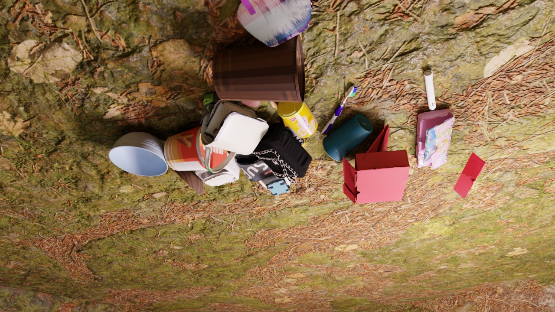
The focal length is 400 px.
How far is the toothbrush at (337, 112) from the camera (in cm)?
98.8
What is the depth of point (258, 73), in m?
0.736
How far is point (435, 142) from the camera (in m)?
1.042
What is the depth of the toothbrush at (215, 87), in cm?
89.3
